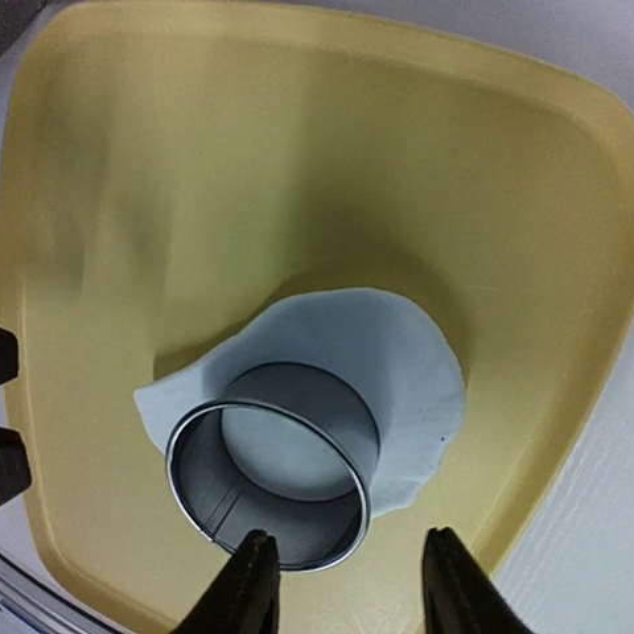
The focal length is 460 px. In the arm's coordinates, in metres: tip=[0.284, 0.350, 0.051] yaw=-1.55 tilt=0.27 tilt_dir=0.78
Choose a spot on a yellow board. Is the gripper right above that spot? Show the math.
Yellow board: pixel (213, 159)
Going straight down, the gripper lands at: (388, 451)
Gap right in the picture ~ -0.055 m
Gap up in the picture ~ 0.087 m
Picture right, in the arm's axes = (cos(yaw), sin(yaw)) = (cos(-1.55), sin(-1.55)) = (0.021, -1.000)
Picture up, in the arm's axes = (-sin(yaw), cos(yaw)) = (1.000, 0.021)
Move = gap right * picture right + gap up * picture up = -0.055 * (0.021, -1.000) + 0.087 * (1.000, 0.021) = (0.086, 0.057) m
New position = tip + move = (0.284, 0.350) + (0.086, 0.057) = (0.370, 0.407) m
Length of the move = sqrt(0.086**2 + 0.057**2) = 0.103 m
Lined up (within 0.02 m)? 0.103 >= 0.02, so no
